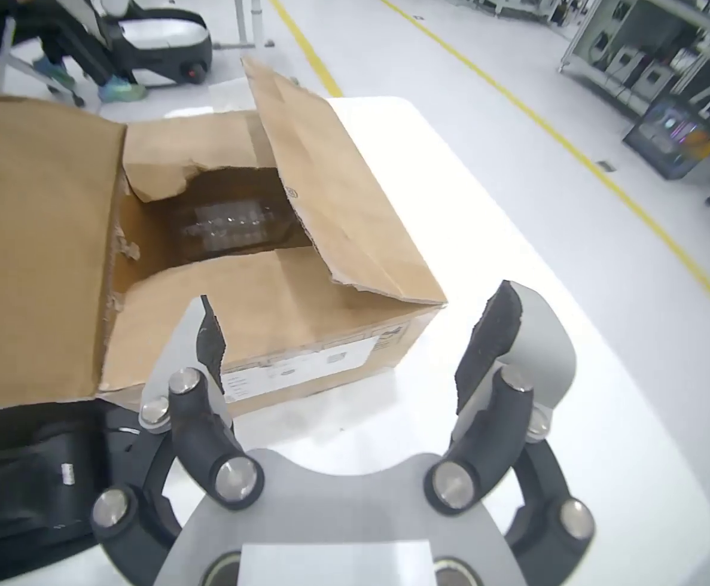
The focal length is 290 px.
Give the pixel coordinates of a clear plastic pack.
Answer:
(227, 226)

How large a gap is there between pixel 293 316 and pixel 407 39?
10.633 ft

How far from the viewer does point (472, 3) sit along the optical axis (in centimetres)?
334.6

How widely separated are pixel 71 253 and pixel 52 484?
60.0 centimetres

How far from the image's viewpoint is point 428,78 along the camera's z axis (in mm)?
2090

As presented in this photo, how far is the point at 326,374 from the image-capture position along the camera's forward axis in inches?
10.88

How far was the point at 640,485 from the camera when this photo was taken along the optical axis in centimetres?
31.1

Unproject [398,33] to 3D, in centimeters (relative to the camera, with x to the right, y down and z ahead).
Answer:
(39.3, -238.9, 249.5)

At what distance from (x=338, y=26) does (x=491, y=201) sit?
2.925 m

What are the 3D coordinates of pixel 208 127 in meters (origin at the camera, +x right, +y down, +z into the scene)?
(-0.159, -0.178, 0.300)

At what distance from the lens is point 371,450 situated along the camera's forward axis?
0.305 metres

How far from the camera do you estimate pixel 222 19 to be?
2.224 meters

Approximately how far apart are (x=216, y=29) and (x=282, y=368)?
3.036m

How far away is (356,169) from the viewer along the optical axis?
0.273m

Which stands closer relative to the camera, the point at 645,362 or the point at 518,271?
the point at 518,271

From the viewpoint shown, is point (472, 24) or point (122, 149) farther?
point (472, 24)

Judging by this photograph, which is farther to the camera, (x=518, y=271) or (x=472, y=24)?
(x=472, y=24)

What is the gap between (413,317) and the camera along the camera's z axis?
222 mm
